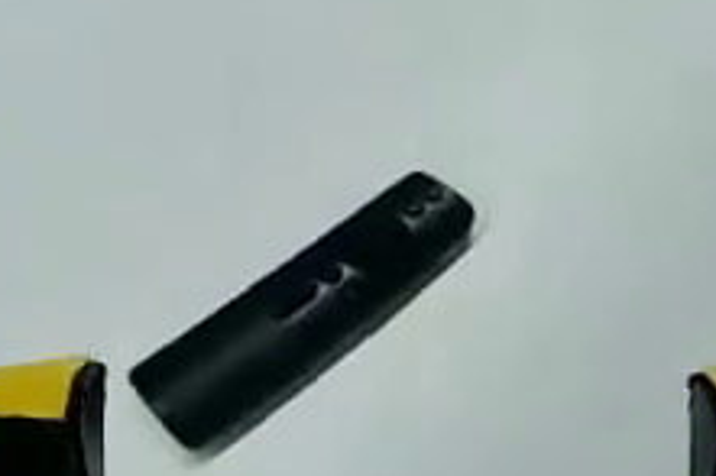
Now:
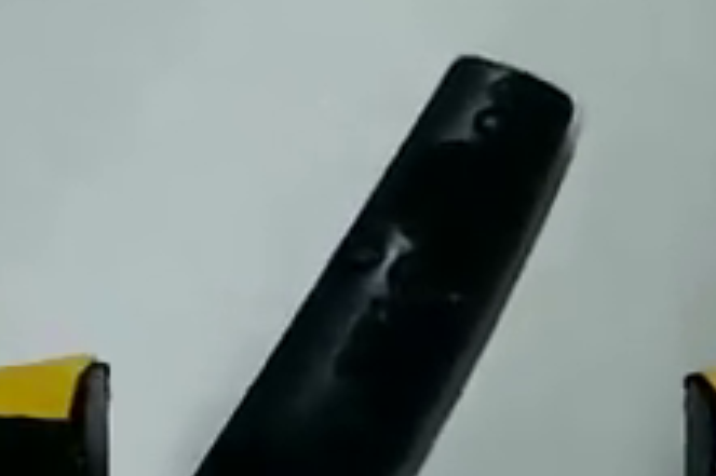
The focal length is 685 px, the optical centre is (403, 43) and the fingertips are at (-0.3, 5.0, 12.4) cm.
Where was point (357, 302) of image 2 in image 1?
[314, 295]
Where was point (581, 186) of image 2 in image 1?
[469, 269]
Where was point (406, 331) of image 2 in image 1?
[319, 315]
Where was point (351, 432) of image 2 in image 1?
[265, 361]
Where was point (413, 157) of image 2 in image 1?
[361, 221]
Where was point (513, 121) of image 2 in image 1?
[431, 213]
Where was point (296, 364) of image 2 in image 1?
[245, 316]
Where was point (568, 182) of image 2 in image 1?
[461, 265]
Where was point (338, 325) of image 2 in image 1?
[291, 301]
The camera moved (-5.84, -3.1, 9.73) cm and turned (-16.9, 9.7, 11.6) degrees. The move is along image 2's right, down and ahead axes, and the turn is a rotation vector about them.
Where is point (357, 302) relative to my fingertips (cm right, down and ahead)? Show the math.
Same point in image 1: (314, 295)
Lens distortion: significant, but it mostly cancels in the depth
With the camera's turn undone = (314, 295) rotated by (16.9, -9.7, -11.6) degrees = (234, 111)
Shift in y = 111 - 302 = -191 px
Pixels from centre = 111 - 43 = 68 px
Depth = (focal length * move down - pixels from centre * move ahead) / shift = (685 * (-3.1) - 68 * 9.73) / (-191) = (-2123.5 - 661.64) / (-191) = -2785.14 / (-191) = 14.6 cm
Right of the camera: about -1.1 cm
Down from the camera: about 5.8 cm
From the fingertips = (right, down, depth) - fingertips = (-1.1, 5.8, 14.6) - (-0.3, 5.0, 12.4) = (-0.8, 0.8, 2.2) cm
Would the fingertips close on that exact spot? no
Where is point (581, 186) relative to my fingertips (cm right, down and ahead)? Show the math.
Same point in image 1: (469, 269)
Lens distortion: small
With the camera's turn undone = (469, 269) rotated by (16.9, -9.7, -11.6) degrees = (374, 54)
Shift in x = 374 - 581 = -207 px
Pixels from centre = 374 - 403 = -29 px
Depth = (focal length * move right - pixels from centre * move ahead) / shift = (685 * (-5.84) - (-29) * 9.73) / (-207) = (-4000.4 - (-282.17)) / (-207) = -3718.23 / (-207) = 18.0 cm
Right of the camera: about 4.9 cm
Down from the camera: about 3.9 cm
From the fingertips = (right, down, depth) - fingertips = (4.9, 3.9, 18.0) - (-0.3, 5.0, 12.4) = (5.2, -1.1, 5.6) cm
Would the fingertips close on that exact spot? no
